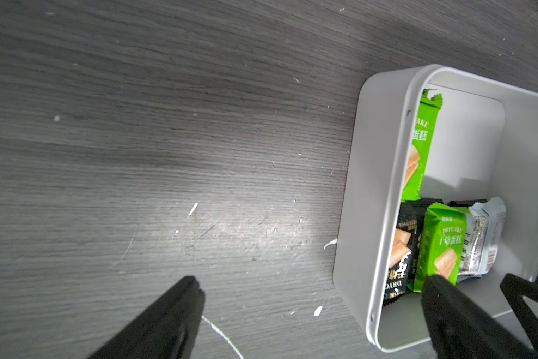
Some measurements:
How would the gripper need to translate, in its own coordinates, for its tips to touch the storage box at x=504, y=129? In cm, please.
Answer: 21.4 cm right, 0.1 cm up and 17.5 cm forward.
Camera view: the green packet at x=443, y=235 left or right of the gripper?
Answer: Right.
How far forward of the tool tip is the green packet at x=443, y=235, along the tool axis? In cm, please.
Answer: About 9.0 cm.
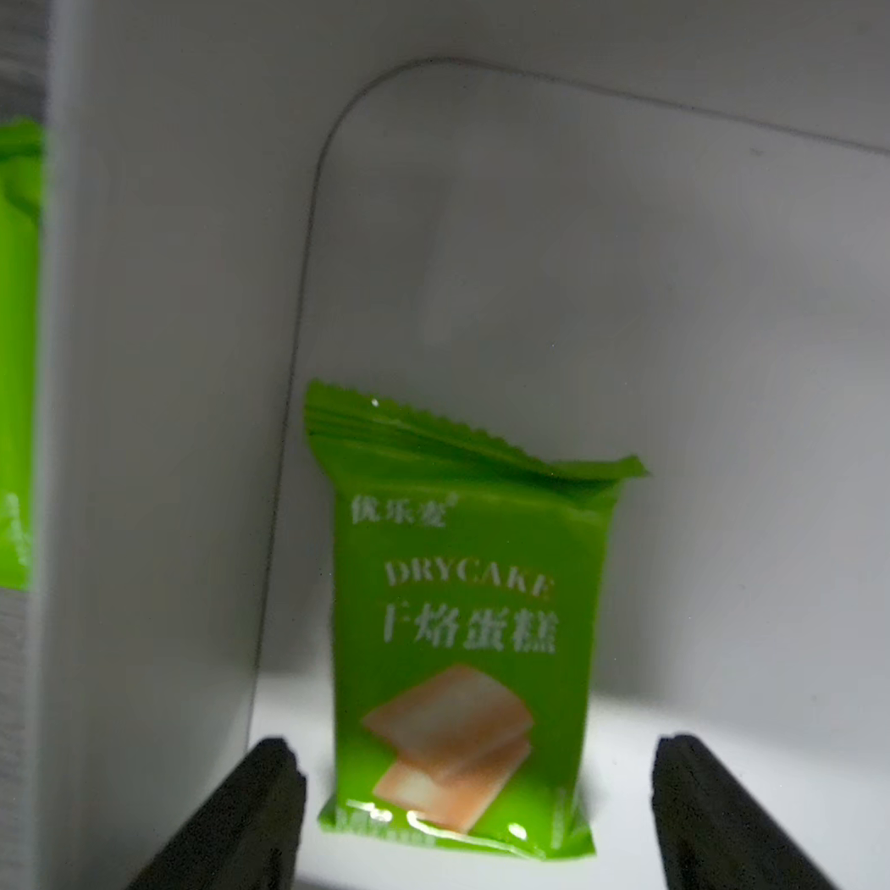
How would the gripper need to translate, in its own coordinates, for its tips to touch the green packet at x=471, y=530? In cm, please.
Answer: 0.2 cm right, 3.9 cm up and 1.1 cm forward.
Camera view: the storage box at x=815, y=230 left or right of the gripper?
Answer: Right.
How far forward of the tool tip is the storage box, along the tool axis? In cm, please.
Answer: About 3.0 cm.
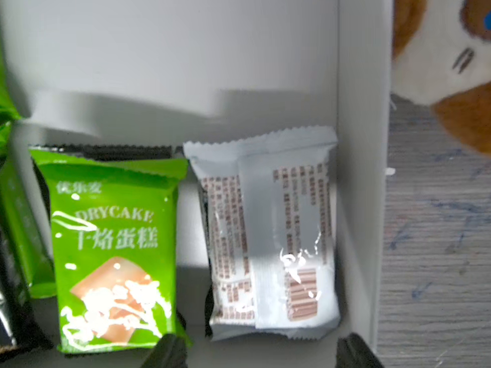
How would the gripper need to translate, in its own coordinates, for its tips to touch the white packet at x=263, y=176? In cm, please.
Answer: 0.4 cm left, 2.8 cm up and 4.2 cm forward.
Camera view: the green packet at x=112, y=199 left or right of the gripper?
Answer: Left.
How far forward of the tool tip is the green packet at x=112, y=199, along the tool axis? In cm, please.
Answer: About 3.6 cm.
